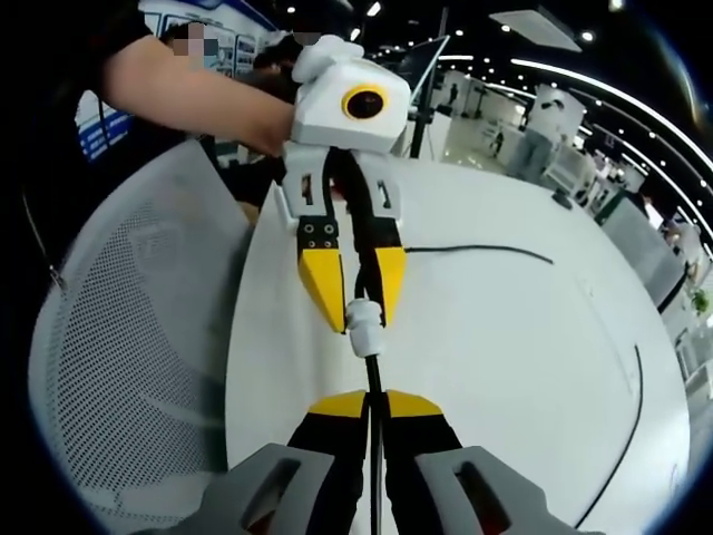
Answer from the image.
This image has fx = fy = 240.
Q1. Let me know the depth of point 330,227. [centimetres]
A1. About 14.6 centimetres

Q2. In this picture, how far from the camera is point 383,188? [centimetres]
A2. About 17.1 centimetres

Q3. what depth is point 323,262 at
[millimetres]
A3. About 138 millimetres

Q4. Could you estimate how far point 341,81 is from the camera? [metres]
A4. About 0.110 metres

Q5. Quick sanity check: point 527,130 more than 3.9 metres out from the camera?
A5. No

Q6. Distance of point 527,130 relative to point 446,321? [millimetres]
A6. About 3641 millimetres

